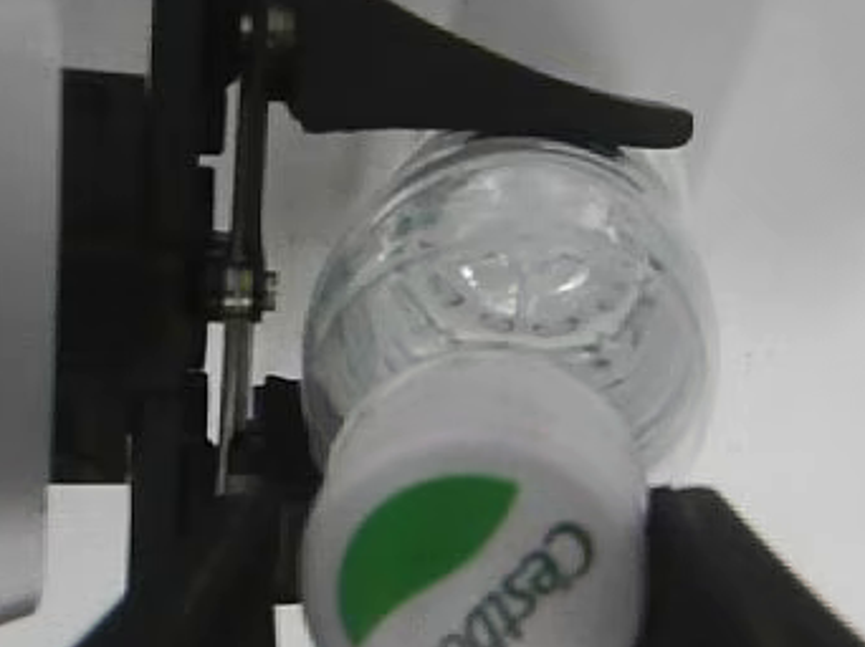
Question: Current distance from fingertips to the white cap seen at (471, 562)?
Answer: I'd put it at 14 mm.

